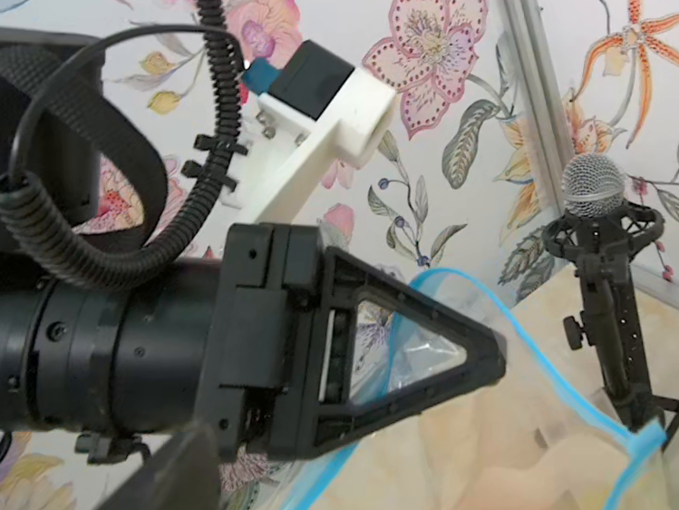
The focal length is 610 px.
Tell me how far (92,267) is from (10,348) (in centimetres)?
3.7

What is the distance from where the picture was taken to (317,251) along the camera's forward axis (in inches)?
8.26

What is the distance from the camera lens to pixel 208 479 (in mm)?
109

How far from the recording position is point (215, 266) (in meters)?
0.243

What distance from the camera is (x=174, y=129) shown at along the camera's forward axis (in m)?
0.595

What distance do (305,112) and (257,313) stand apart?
84mm

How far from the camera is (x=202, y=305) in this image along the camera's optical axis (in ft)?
0.750

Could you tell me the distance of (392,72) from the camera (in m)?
0.642

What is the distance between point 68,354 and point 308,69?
0.123m

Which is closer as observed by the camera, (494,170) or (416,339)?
(416,339)

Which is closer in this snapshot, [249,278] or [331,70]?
[249,278]

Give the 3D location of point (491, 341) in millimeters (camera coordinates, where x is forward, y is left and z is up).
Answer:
(239, -60, -30)

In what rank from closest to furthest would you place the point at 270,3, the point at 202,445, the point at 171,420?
the point at 202,445
the point at 171,420
the point at 270,3

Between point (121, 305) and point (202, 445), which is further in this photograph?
point (121, 305)

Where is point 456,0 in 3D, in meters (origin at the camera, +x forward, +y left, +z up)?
(0.640, -0.128, 0.266)

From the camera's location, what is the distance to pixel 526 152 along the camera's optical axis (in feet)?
2.404

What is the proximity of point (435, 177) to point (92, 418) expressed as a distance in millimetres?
525

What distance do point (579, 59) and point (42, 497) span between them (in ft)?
2.110

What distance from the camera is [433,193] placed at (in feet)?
2.317

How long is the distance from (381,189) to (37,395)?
0.487m

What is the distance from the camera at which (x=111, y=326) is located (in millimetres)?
225

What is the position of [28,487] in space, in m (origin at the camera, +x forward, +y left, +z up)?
(0.664, 0.254, -0.176)

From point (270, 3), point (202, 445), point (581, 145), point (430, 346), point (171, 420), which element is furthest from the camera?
point (581, 145)
